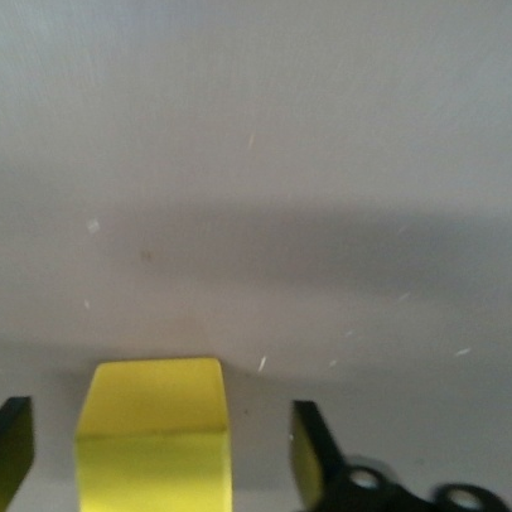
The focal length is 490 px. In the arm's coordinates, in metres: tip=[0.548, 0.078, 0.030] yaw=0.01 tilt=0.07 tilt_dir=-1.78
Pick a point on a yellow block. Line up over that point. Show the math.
Yellow block: at (155, 445)
Where the gripper would land: (166, 416)
Error right in the picture ≈ -0.002 m
Error up in the picture ≈ 0.003 m
Picture right, in the arm's axes = (cos(yaw), sin(yaw)) = (cos(0.01), sin(0.01)) = (1.000, 0.010)
Picture up, in the arm's axes = (-sin(yaw), cos(yaw)) = (-0.010, 1.000)
Move = error right × picture right + error up × picture up = -0.002 × (1.000, 0.010) + 0.003 × (-0.010, 1.000) = (-0.002, 0.003) m
Target = tip + move = (0.548, 0.078) + (-0.002, 0.003) = (0.546, 0.081) m
Distance to move = √((-0.002)² + 0.003²) = 0.004 m
Lined up already (within 0.02 m)? 0.004 < 0.02, so yes
